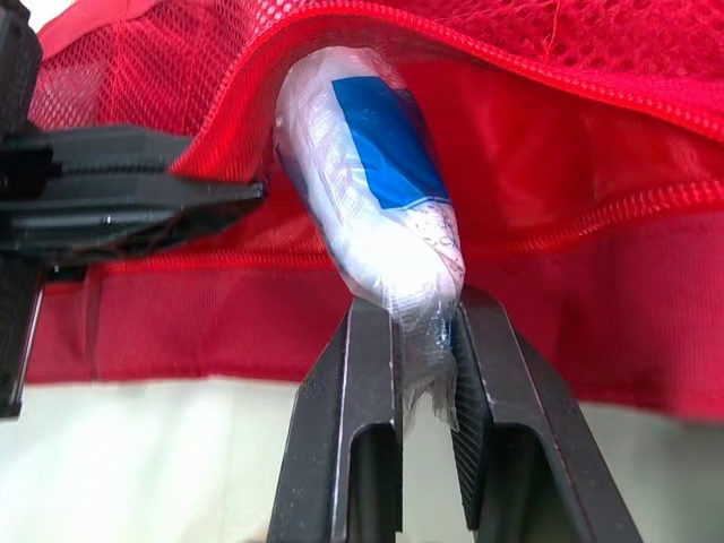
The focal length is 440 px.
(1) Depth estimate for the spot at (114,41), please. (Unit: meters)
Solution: 0.163 m
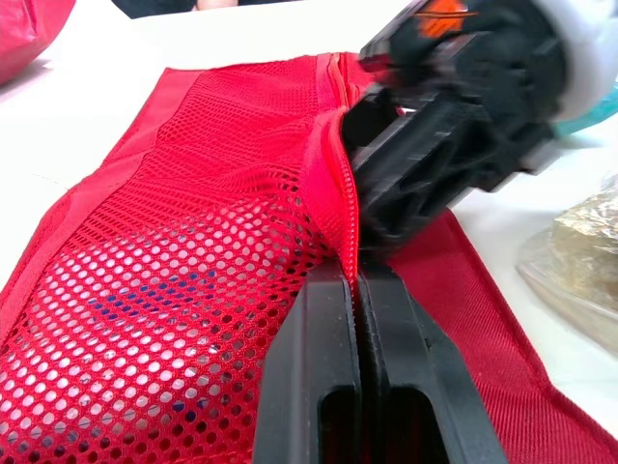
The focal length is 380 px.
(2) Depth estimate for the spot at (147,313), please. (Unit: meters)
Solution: 0.103 m
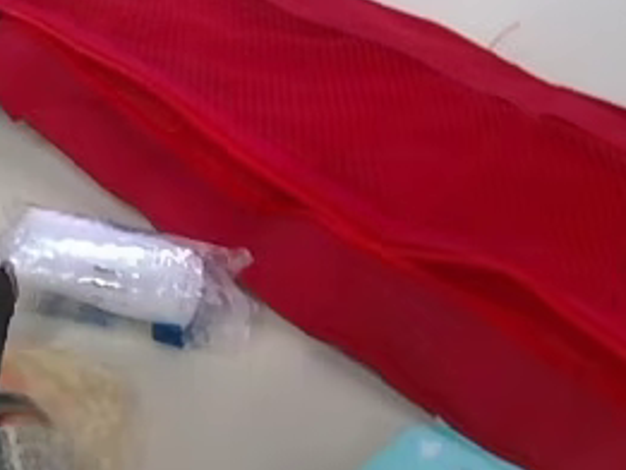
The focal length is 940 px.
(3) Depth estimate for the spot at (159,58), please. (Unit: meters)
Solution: 0.400 m
